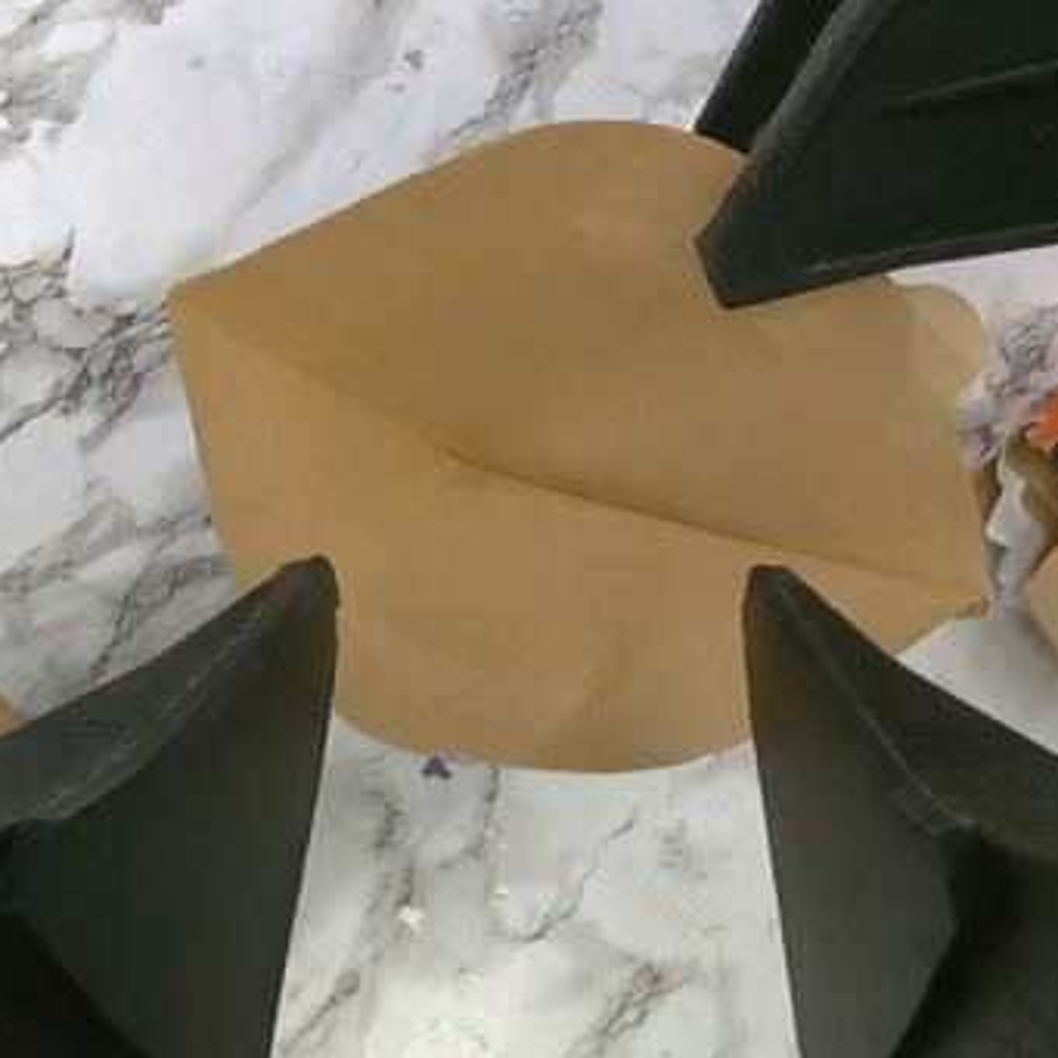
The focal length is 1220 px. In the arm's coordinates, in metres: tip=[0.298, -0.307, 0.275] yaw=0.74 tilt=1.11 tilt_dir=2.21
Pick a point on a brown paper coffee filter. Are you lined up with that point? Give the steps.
Brown paper coffee filter: pixel (482, 392)
Spot straight below the gripper: (495, 618)
Error right in the picture: about -0.004 m
Error up in the picture: about 0.033 m
Picture right, in the arm's axes = (cos(yaw), sin(yaw)) = (cos(0.74), sin(0.74)) = (0.738, 0.674)
Picture up, in the arm's axes = (-sin(yaw), cos(yaw)) = (-0.674, 0.738)
Move = error right * picture right + error up * picture up = -0.004 * (0.738, 0.674) + 0.033 * (-0.674, 0.738) = (-0.025, 0.022) m
New position = tip + move = (0.298, -0.307) + (-0.025, 0.022) = (0.273, -0.285) m
Length of the move = sqrt((-0.025)^2 + 0.022^2) = 0.033 m
Lined up (within 0.02 m)? 0.033 >= 0.02, so no
